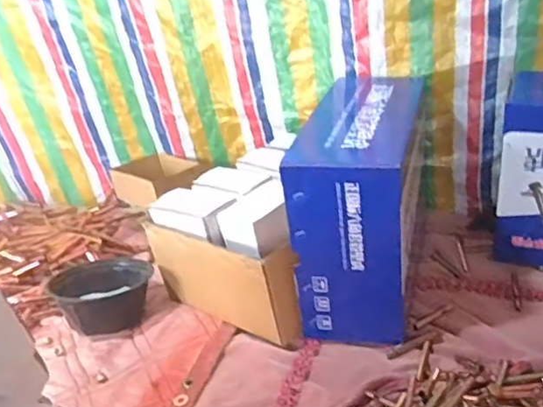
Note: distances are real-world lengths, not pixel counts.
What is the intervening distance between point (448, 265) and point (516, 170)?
217 mm

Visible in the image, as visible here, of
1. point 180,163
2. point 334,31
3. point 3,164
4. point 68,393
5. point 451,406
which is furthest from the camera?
point 3,164

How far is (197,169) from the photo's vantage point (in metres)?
1.22

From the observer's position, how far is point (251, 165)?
1.07m

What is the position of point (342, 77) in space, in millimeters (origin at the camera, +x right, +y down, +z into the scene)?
(135, -235, 1094)

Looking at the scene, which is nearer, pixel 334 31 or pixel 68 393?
pixel 68 393

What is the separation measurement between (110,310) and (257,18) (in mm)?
578

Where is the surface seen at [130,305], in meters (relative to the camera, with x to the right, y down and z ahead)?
(-0.226, 0.170, 0.977)

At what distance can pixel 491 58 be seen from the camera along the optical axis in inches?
39.59

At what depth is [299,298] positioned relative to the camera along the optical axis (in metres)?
0.86

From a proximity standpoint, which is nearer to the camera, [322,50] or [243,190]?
[243,190]

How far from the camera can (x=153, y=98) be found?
126.4 cm

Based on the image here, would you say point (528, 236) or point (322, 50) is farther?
point (322, 50)

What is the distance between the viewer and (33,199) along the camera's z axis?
1.55 meters

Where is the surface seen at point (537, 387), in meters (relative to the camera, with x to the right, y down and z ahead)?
(0.346, 0.240, 0.694)

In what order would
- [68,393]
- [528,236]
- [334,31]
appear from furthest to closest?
[334,31]
[528,236]
[68,393]

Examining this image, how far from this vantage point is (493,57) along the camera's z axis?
100.2cm

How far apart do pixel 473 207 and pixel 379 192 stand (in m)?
0.49

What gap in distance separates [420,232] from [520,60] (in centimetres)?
35.8

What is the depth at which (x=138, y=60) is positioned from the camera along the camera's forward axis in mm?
1233

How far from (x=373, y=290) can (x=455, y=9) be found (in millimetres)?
509

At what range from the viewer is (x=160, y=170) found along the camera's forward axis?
1.38m

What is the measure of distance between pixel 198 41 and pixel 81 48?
0.901 ft
